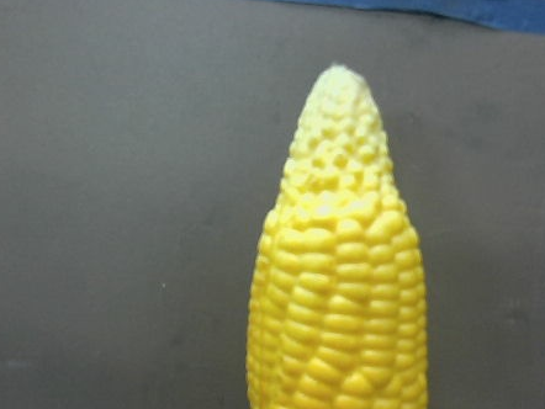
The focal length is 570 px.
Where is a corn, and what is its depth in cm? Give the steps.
Position in the image: (336, 335)
Edges: (249, 306), (426, 306)
Apparent size = 426 − 249 = 177 px
Real size ≈ 4.1 cm
Distance from the camera = focal length × real size / apparent size = 570 × 4.1 / 177 = 13.2 cm
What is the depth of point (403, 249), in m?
0.124
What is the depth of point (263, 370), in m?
0.135
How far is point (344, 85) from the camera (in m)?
0.128
